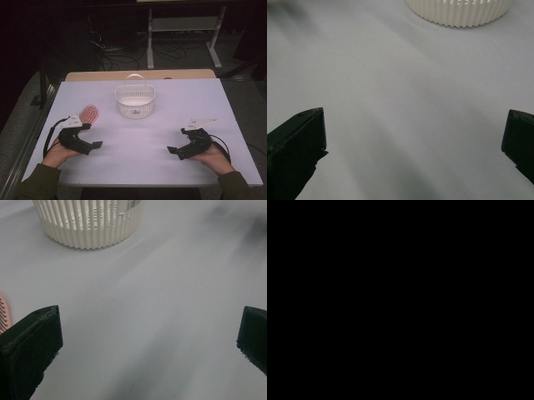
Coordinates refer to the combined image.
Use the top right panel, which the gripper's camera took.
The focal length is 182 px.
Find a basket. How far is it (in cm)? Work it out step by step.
Location: (458, 10)
Edges: (415, 13), (504, 13)
Span in the image = 504 - 415 = 89 px
Real span ≈ 10.6 cm
Depth = focal length · real span / span in the image = 182 · 10.6 / 89 = 21.7 cm
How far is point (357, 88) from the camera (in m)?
0.190
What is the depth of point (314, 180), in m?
0.144
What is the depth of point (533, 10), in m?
0.221
